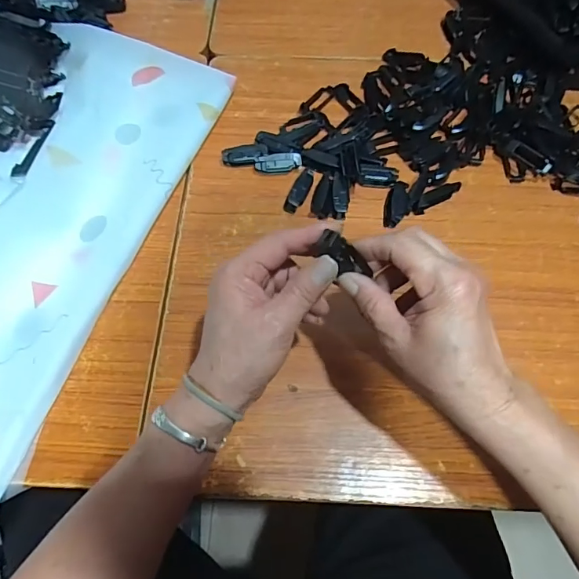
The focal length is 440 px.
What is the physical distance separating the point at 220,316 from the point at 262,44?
43.0 cm

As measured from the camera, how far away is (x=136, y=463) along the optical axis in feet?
0.889

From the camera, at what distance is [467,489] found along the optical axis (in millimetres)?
343

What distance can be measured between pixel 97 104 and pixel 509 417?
0.485 m

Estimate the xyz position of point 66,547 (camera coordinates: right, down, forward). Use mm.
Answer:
(-131, 151, 258)

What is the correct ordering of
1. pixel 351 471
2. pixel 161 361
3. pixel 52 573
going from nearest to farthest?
pixel 52 573 < pixel 351 471 < pixel 161 361

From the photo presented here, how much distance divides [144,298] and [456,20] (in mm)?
514

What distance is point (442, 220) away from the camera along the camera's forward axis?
0.451 metres

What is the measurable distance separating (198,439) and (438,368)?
6.00 inches

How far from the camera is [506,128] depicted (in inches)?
19.36

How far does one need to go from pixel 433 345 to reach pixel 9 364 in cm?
34.1

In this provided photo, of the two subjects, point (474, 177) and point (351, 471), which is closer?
point (351, 471)

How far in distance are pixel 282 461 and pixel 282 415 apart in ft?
0.117

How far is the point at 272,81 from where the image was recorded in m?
0.532

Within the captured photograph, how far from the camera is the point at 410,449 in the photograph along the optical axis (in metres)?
0.357

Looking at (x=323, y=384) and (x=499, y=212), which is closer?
(x=323, y=384)

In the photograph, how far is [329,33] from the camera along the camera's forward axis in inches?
22.31

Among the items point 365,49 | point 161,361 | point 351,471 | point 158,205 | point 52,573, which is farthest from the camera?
point 365,49

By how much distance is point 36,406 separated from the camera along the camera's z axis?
0.359m

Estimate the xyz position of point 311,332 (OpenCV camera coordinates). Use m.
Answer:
(0.020, 0.039, 0.398)

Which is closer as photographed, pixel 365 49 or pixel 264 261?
pixel 264 261

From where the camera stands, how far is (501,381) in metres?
0.263

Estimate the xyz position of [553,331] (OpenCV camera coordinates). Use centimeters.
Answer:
(23.9, 3.8, 40.0)
